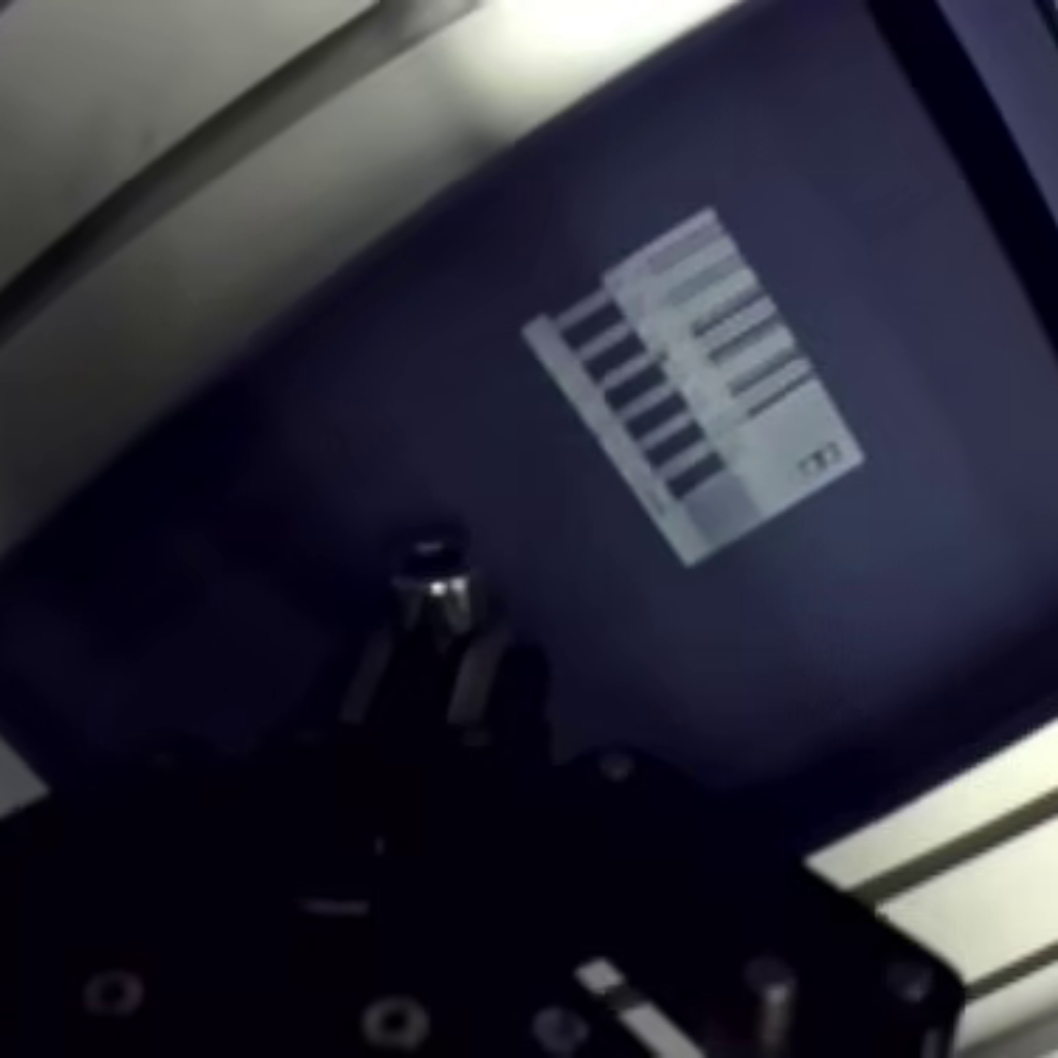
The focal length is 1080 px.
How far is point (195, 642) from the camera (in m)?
0.19
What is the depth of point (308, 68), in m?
0.16
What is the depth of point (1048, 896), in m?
0.24
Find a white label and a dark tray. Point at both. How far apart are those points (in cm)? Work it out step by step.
White label: pixel (679, 364), depth ≈ 17.1 cm
Dark tray: pixel (955, 519), depth ≈ 18.4 cm
Offset across the image ≈ 5.5 cm
Depth offset = 18.4 - 17.1 = 1.3 cm
Distance = √(offset across the image² + depth offset²) = √(5.5² + 1.3²) = 5.7 cm
